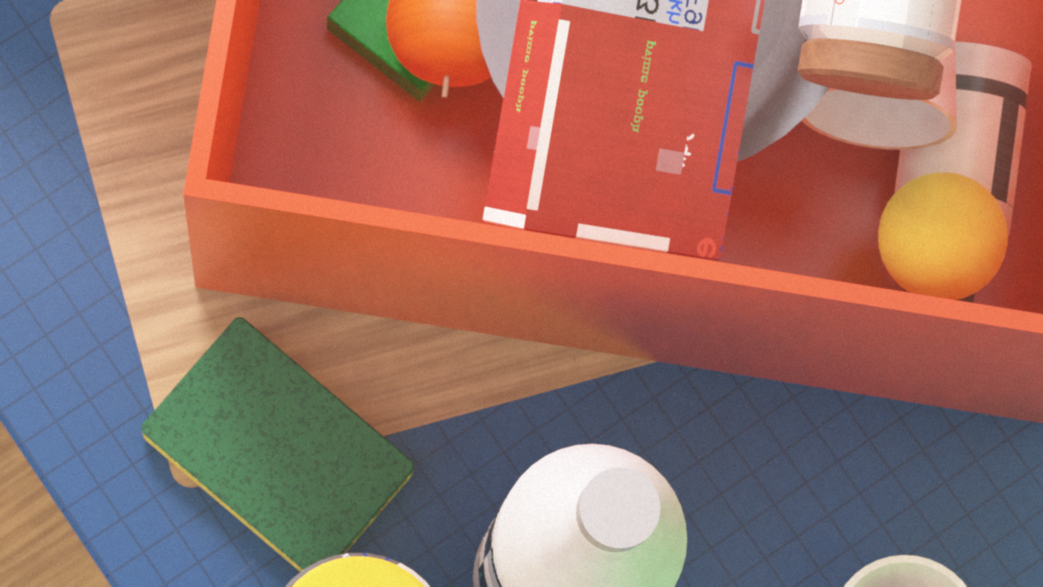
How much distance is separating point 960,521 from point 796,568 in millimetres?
79

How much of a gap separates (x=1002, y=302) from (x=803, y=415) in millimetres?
106

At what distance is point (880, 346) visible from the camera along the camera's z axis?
1.524 metres

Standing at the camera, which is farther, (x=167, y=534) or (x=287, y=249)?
(x=167, y=534)

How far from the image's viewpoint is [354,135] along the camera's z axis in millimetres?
1654

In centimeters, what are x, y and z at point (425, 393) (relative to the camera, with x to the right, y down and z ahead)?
(-4.4, 4.6, 164.0)

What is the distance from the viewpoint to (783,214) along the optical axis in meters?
1.662

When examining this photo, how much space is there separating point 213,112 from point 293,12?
0.239m

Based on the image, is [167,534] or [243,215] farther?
[167,534]

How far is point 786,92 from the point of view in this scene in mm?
1543

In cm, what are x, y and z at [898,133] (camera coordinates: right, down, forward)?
(17.0, -7.2, 162.6)

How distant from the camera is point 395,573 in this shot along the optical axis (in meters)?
1.473

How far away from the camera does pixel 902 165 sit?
1635 millimetres

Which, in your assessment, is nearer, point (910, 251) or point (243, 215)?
point (243, 215)

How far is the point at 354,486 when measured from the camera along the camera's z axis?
1.604 metres

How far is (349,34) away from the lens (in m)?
1.638
